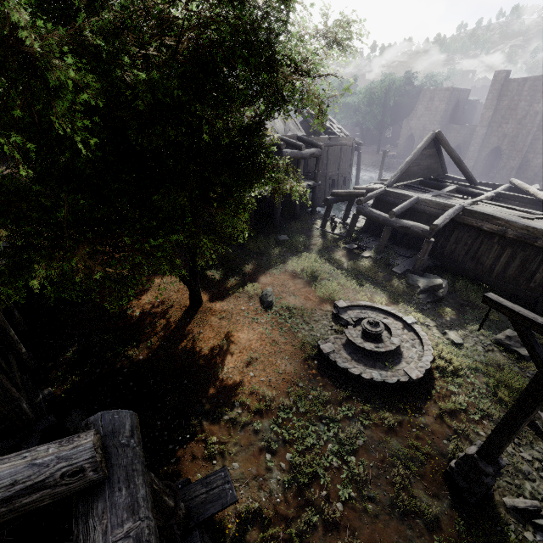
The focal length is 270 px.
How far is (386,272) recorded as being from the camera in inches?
575

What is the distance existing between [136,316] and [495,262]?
16.9 meters

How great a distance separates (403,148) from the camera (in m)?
44.6

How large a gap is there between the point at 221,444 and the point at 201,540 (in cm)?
343

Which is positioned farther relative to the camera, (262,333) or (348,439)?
(262,333)

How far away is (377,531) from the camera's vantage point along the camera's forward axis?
576cm

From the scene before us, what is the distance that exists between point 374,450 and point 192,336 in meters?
6.82

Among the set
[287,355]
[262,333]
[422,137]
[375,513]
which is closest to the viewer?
[375,513]

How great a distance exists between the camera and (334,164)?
26297 millimetres

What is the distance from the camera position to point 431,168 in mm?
20203

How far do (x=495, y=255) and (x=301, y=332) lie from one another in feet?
35.3

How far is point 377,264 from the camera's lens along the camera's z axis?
15.4 metres

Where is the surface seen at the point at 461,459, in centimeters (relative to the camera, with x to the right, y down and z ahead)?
(439, 435, 629)

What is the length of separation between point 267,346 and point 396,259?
9.74 m

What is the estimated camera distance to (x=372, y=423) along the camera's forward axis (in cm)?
773

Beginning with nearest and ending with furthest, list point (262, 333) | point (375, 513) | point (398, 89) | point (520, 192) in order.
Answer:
point (375, 513) → point (262, 333) → point (520, 192) → point (398, 89)

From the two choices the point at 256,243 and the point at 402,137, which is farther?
the point at 402,137

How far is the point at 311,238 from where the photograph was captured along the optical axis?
17.4 m

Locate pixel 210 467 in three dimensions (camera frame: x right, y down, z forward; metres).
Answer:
(-1.47, 4.76, 6.58)

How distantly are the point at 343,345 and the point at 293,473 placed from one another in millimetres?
4419

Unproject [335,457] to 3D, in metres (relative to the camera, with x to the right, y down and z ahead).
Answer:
(1.63, 4.73, 6.89)

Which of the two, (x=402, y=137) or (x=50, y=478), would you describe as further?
(x=402, y=137)

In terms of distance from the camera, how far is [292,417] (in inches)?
306
